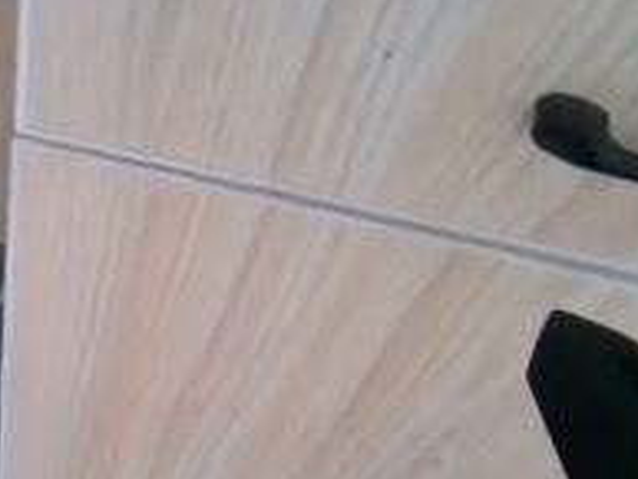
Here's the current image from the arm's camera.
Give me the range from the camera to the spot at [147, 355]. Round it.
About 49 centimetres.
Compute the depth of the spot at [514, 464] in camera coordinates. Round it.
About 53 centimetres.
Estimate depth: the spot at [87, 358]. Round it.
About 50 centimetres.
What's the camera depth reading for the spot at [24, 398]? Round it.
About 53 centimetres.
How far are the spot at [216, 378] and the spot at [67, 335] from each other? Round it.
About 7 centimetres.
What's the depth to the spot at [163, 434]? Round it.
About 55 centimetres.
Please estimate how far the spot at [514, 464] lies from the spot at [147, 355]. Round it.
About 18 centimetres.
